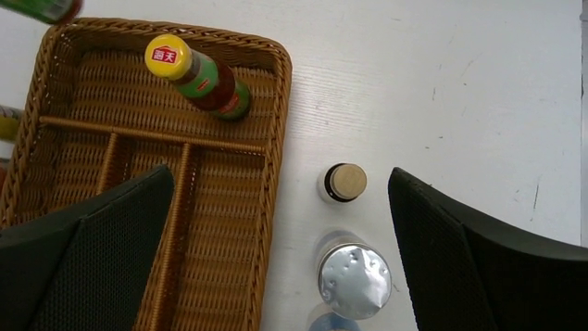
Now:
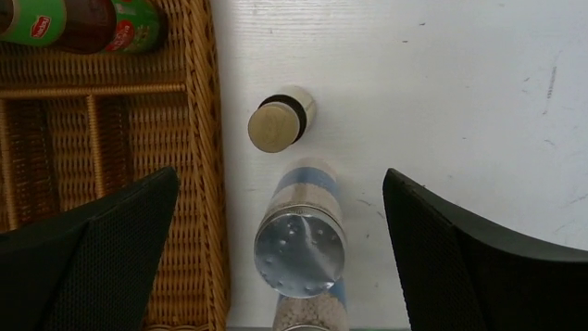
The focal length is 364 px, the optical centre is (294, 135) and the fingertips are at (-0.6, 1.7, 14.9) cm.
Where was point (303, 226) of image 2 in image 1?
[362, 257]
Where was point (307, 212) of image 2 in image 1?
[365, 248]
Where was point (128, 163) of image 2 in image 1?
[192, 207]
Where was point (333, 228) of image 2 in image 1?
[383, 264]
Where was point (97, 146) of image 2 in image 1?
[182, 184]
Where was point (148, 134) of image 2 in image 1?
[214, 186]
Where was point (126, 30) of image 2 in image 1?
[235, 100]
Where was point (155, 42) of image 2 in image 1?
[240, 114]
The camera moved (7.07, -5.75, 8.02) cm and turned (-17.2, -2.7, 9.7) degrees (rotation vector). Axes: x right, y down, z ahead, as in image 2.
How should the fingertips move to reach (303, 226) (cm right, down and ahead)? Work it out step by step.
In image 1: (362, 257)
Lens distortion: small
Corrected for the turn = (362, 257) rotated by (17.2, 2.7, -9.7) degrees = (386, 131)
Shift in y = 131 - 226 = -95 px
Pixels from centre = 131 - 135 = -4 px
Depth = (focal length × move down - pixels from centre × move ahead) / shift = (364 × (-5.75) - (-4) × 8.02) / (-95) = (-2093 - (-32.08)) / (-95) = -2060.92 / (-95) = 21.7 cm
Right of the camera = (x - centre x) × depth / focal length = (303 - 294) × 21.7 / 364 = 0.5 cm
Down from the camera = (y - centre y) × depth / focal length = (226 - 135) × 21.7 / 364 = 5.4 cm
Offset = (right, down, depth) - fingertips = (0.5, 5.4, 21.7) - (-0.6, 1.7, 14.9) = (1.1, 3.7, 6.8) cm
Between the fingers? no
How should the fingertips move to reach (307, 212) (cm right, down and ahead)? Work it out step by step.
In image 1: (365, 248)
Lens distortion: small
Corrected for the turn = (365, 248) rotated by (17.2, 2.7, -9.7) degrees = (388, 122)
Shift in y = 122 - 212 = -90 px
Pixels from centre = 122 - 135 = -13 px
Depth = (focal length × move down - pixels from centre × move ahead) / shift = (364 × (-5.75) - (-13) × 8.02) / (-90) = (-2093 - (-104.26)) / (-90) = -1988.74 / (-90) = 22.1 cm
Right of the camera = (x - centre x) × depth / focal length = (307 - 294) × 22.1 / 364 = 0.8 cm
Down from the camera = (y - centre y) × depth / focal length = (212 - 135) × 22.1 / 364 = 4.7 cm
Offset = (right, down, depth) - fingertips = (0.8, 4.7, 22.1) - (-0.6, 1.7, 14.9) = (1.4, 3.0, 7.2) cm
Between the fingers? no
